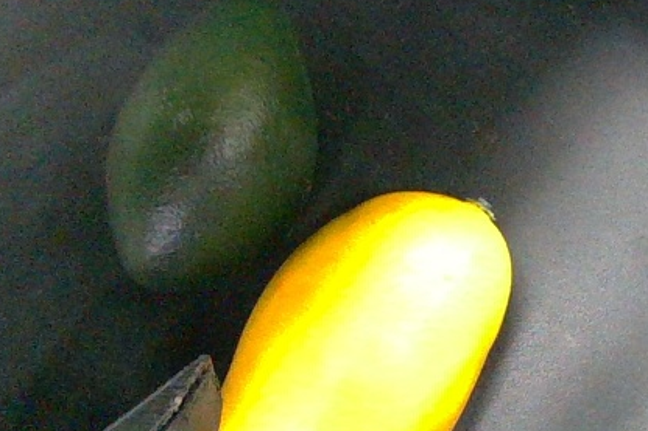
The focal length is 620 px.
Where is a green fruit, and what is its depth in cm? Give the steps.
Pixel: (211, 162)
Edge pixels: (111, 143), (315, 143)
Span in the image = 315 - 111 = 204 px
Real span ≈ 5.9 cm
Depth = focal length · real span / span in the image = 620 · 5.9 / 204 = 17.9 cm
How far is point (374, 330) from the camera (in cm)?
14.7
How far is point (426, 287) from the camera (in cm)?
15.3
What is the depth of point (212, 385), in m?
0.095
